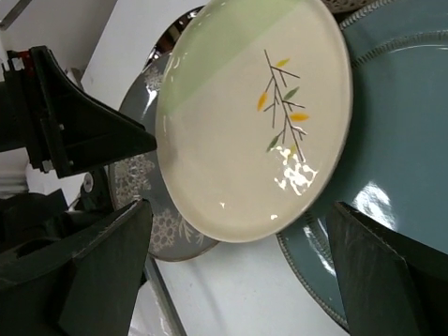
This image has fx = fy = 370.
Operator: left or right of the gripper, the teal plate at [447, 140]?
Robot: right
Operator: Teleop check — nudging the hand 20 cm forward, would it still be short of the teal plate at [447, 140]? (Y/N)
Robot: N.
